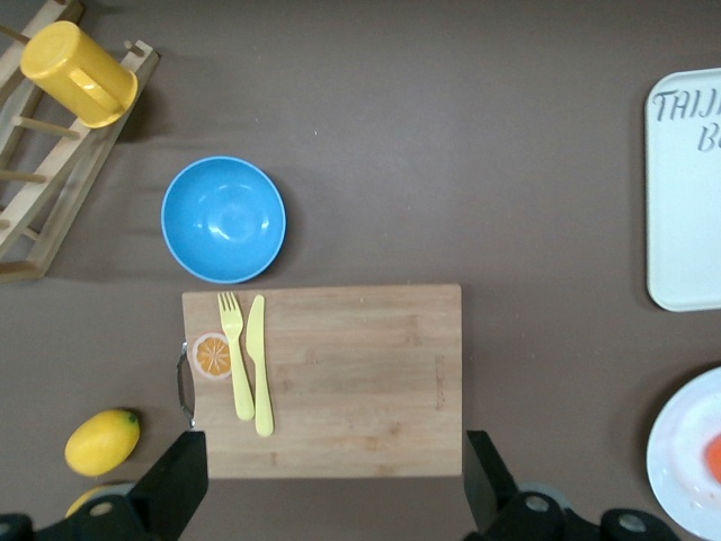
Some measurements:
### In 3D, how far are the fingertips from the cutting board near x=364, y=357? Tell me briefly.
Distance is 35.5 cm.

### What's the move from fingertips to the blue bowl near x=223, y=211, per gripper axis? Reply in plain English.
Approximately 15.2 cm to the left, 10.6 cm up and 34.9 cm forward.

### How far ahead of your fingertips is the orange near x=211, y=352, counting only the way the gripper faces? Tell me briefly.
35.2 cm or so.

### Should the hand be moved left or right to match up with the orange near x=211, y=352? Tell me briefly.
The orange near x=211, y=352? left.

